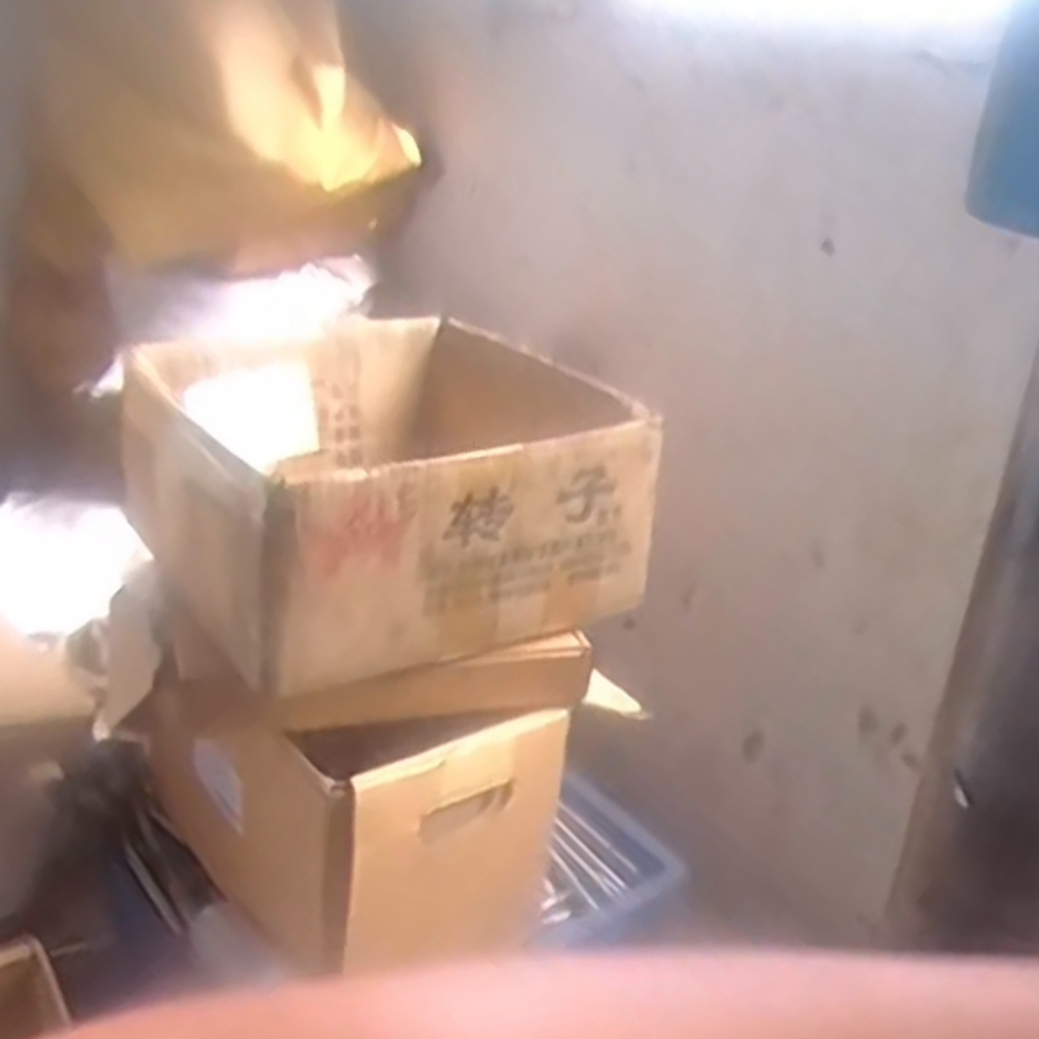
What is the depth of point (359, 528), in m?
0.810
